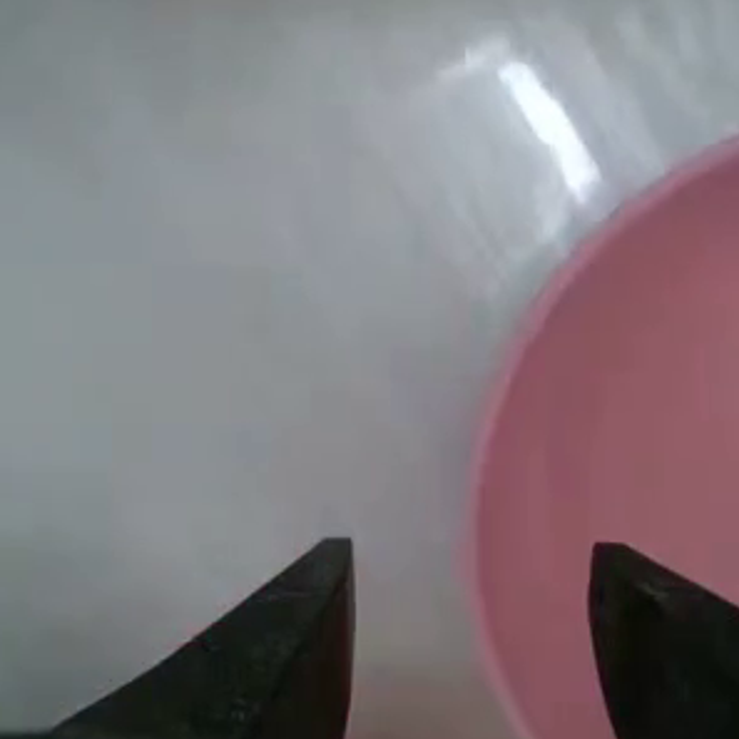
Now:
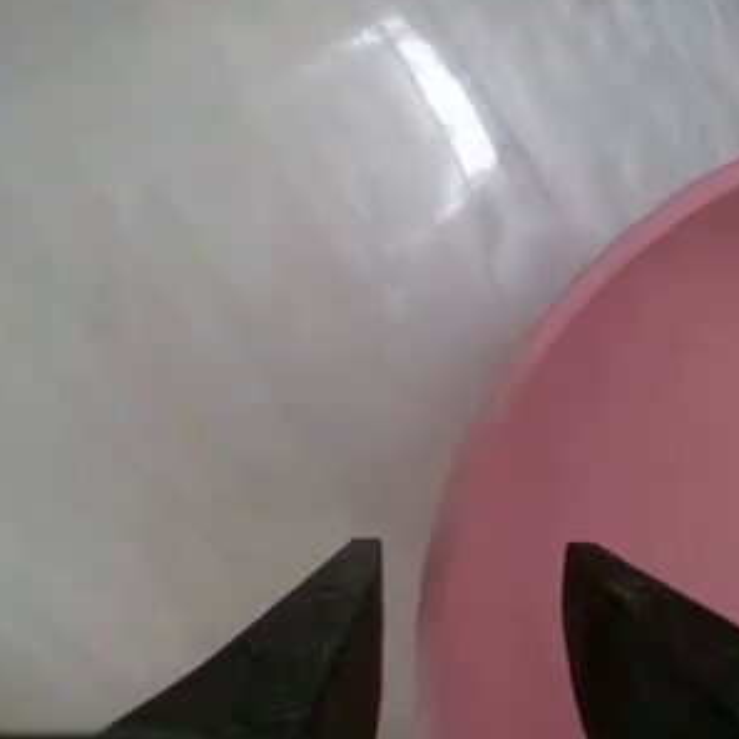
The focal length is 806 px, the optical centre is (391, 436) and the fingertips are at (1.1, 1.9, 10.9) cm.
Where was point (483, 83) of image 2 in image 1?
[581, 102]
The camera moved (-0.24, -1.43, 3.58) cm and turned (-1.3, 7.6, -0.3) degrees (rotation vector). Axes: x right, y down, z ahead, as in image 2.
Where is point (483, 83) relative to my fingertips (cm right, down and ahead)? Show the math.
Same point in image 1: (581, 102)
Lens distortion: small
With the camera's turn undone = (581, 102) rotated by (1.3, -7.6, 0.3) degrees = (474, 89)
Parallax in x = 474 - 483 = -9 px, too small to triangulate
Depth ≈ 18.3 cm
Right of the camera = (x - centre x) * depth / focal length = (483 - 391) * 18.3 / 806 = 2.1 cm
Down from the camera = (y - centre y) * depth / focal length = (83 - 436) * 18.3 / 806 = -8.0 cm
Offset = (right, down, depth) - fingertips = (2.1, -8.0, 18.3) - (1.1, 1.9, 10.9) = (1.0, -9.9, 7.4) cm
Is that point where the fingertips would close? no
